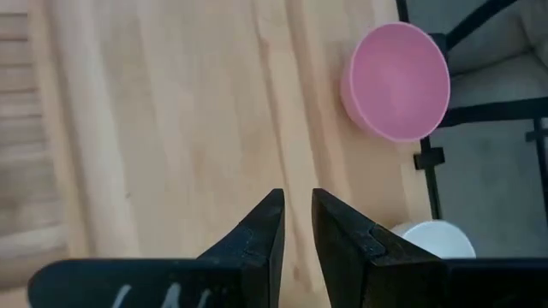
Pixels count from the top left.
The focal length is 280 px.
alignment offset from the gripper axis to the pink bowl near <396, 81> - 7 in to the right, then 1 in up.
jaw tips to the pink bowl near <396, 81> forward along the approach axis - 14 in.
